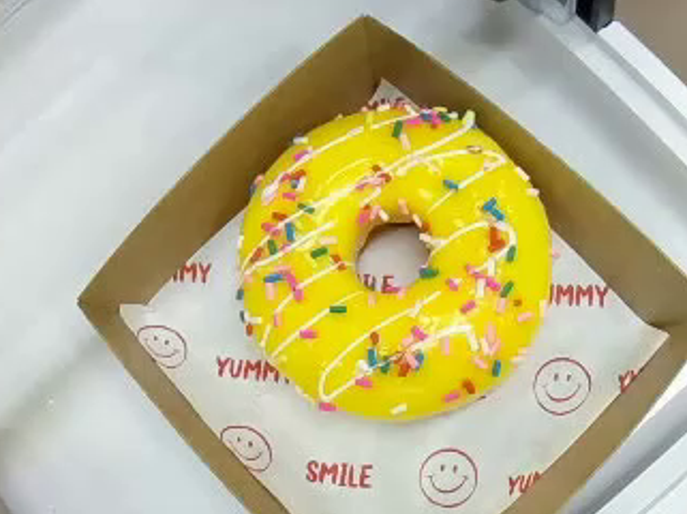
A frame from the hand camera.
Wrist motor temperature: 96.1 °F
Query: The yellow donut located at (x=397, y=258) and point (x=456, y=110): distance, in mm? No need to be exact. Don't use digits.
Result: Fifty millimetres
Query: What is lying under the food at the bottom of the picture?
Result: It is a sheet of white paper printed with red words and faces.
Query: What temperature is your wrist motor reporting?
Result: My wrist motor is reporting 96.1 °F.
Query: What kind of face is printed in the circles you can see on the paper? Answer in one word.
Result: Smiley
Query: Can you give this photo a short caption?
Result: A yellow-iced donut with colorful sprinkles sits in a paper-lined cardboard box.
